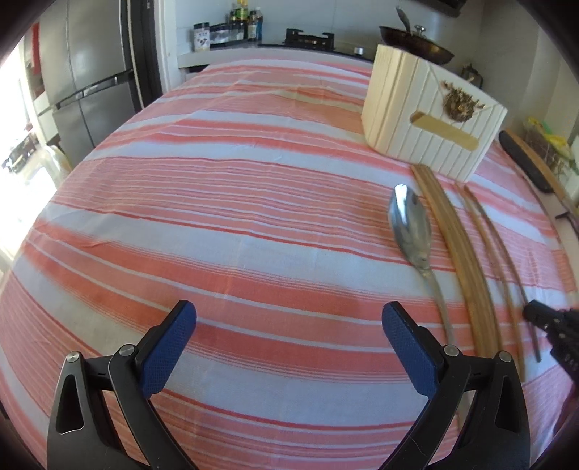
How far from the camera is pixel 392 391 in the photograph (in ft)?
0.301

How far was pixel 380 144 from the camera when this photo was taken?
219mm

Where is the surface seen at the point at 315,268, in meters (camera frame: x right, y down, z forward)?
(0.017, 0.018, 0.136)

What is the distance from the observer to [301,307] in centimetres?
12.1

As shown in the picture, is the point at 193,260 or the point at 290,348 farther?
the point at 193,260

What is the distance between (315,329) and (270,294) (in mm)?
32

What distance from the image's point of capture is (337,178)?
0.188 metres

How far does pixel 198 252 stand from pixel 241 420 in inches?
4.06

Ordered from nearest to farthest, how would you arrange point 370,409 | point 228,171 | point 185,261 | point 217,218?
1. point 370,409
2. point 185,261
3. point 217,218
4. point 228,171

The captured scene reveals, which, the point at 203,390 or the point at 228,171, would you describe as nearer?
the point at 203,390

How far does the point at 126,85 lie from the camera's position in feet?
1.616

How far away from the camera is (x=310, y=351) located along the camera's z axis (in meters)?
0.106

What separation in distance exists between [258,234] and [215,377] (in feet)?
0.303

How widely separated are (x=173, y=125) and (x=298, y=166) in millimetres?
183

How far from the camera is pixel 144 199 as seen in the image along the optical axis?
160 millimetres

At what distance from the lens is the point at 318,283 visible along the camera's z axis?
13.0cm

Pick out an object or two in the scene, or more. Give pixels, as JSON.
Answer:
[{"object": "refrigerator", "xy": [82, 79]}]

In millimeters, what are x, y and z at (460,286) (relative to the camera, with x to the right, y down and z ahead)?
(134, 37, 132)
